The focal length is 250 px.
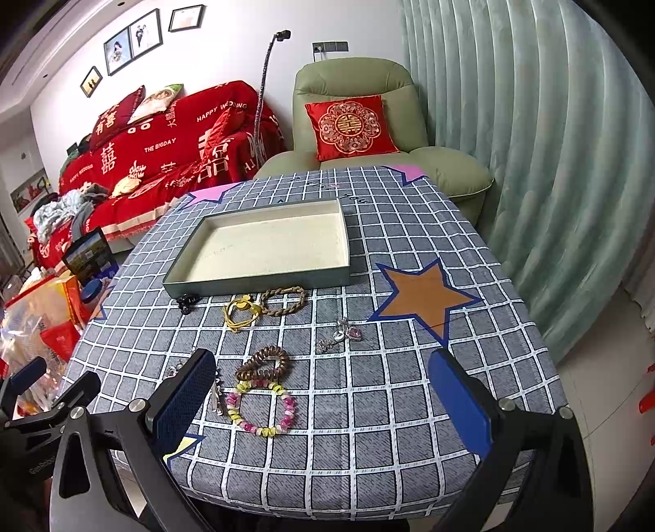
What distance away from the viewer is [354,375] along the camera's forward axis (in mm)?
248

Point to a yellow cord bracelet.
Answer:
(241, 312)

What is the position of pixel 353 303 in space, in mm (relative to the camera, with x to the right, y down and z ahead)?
(42, 30, 321)

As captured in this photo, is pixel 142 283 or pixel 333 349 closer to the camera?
pixel 333 349

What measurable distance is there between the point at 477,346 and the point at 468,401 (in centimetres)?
23.1

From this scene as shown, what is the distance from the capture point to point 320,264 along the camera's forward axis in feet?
1.246

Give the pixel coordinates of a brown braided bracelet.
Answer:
(284,301)

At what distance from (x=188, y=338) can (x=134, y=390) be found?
0.372 feet

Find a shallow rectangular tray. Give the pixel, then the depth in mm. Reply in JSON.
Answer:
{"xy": [262, 277], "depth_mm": 330}

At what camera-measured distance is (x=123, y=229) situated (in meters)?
1.215

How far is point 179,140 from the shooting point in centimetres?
141.7

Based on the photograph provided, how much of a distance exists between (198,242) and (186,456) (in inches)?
15.37

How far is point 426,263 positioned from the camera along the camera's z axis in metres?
0.363

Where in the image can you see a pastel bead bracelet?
(262, 409)

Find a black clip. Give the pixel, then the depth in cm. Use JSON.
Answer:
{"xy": [187, 303], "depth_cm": 34.0}

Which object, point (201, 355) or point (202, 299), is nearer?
point (201, 355)

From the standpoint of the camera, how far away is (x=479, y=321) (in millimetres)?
274

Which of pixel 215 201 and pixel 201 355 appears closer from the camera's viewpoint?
pixel 201 355

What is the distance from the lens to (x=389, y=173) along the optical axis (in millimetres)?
644

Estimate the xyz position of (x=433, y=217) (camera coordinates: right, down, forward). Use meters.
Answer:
(0.226, -0.124, 0.461)

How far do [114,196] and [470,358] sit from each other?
2.205 meters

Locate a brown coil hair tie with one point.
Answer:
[262, 362]

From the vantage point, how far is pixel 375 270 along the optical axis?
0.360 m
